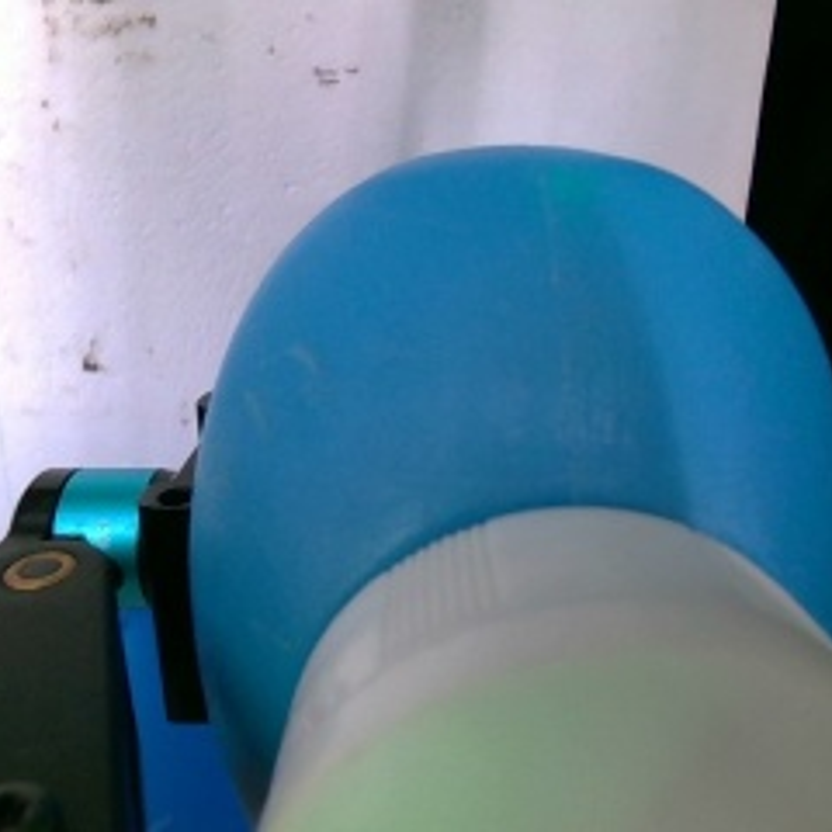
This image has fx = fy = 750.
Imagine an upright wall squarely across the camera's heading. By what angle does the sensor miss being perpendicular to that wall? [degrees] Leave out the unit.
17
